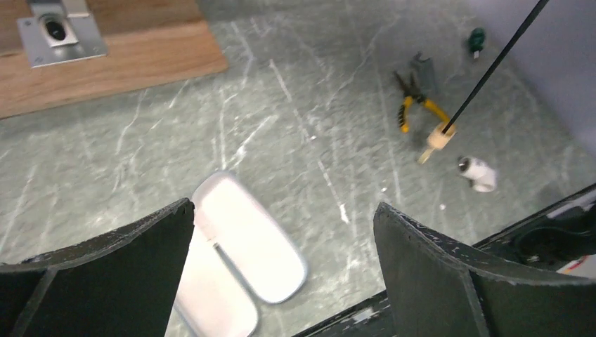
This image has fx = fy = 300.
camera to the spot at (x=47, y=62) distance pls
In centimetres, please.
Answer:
Approximately 43.4 cm.
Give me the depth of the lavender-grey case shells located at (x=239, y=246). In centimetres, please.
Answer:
Approximately 39.4 cm.
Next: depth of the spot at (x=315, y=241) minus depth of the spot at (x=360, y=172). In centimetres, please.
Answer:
Approximately -6.7 cm.
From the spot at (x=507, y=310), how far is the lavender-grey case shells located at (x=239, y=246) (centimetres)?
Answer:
Approximately 36.4 cm.
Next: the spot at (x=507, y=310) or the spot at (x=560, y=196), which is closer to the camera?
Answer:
The spot at (x=507, y=310).
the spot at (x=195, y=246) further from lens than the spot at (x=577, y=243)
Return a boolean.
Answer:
False
